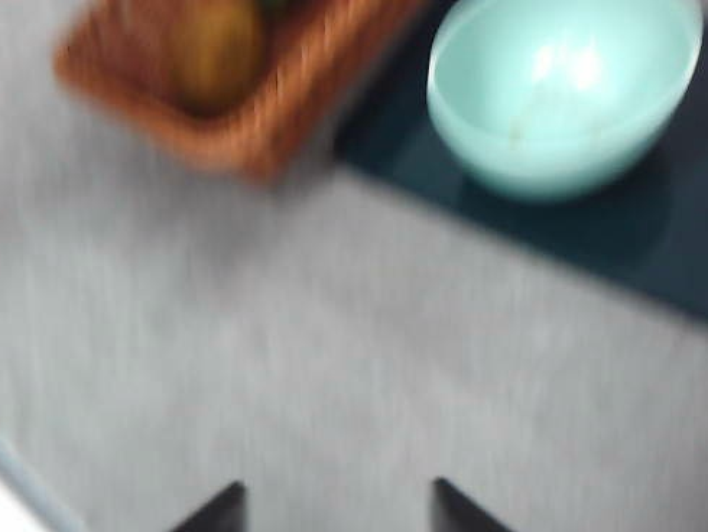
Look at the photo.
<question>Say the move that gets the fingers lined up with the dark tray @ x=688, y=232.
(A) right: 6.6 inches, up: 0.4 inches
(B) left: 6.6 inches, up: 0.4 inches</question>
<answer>A</answer>
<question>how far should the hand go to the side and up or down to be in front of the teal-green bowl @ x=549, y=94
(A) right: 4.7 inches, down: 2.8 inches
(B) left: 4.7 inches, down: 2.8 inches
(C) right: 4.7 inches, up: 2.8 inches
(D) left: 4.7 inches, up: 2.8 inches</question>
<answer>C</answer>
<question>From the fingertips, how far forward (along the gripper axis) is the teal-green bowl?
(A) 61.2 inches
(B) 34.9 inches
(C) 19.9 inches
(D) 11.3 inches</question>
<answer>D</answer>
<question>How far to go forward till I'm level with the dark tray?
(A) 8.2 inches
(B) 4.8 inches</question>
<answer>A</answer>
